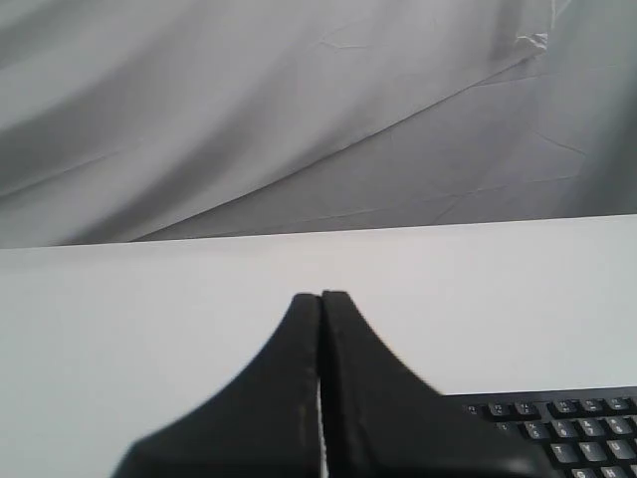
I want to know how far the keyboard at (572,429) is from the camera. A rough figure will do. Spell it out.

twenty-three centimetres

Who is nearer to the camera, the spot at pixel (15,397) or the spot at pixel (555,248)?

the spot at pixel (15,397)

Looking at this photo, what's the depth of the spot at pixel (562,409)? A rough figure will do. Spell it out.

twenty-four centimetres

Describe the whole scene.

A plain white tabletop fills the middle of the view, with a wrinkled grey sheet hanging behind it. Part of a black keyboard shows at the lower right, and the dark, blurry gripper reaches in from the bottom centre.

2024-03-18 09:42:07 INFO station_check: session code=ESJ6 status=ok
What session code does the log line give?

ESJ6

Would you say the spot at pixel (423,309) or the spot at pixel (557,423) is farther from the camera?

the spot at pixel (423,309)

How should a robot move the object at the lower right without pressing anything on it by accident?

Hold it by its edges.

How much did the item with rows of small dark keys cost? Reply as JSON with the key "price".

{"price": "can't tell from the photo"}

